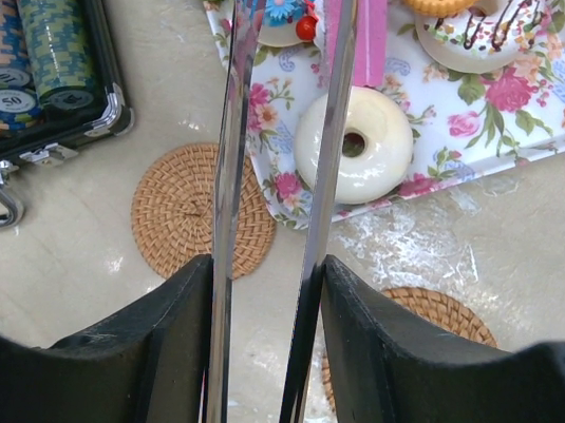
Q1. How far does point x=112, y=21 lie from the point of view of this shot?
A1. 29.9 cm

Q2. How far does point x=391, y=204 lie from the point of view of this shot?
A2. 24.9 cm

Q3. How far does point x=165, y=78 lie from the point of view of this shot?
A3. 29.1 cm

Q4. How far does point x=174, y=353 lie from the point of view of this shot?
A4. 8.5 cm

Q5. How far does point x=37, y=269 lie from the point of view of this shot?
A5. 29.5 cm

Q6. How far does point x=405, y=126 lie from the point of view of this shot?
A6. 23.7 cm

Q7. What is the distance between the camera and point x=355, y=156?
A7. 24.8 cm

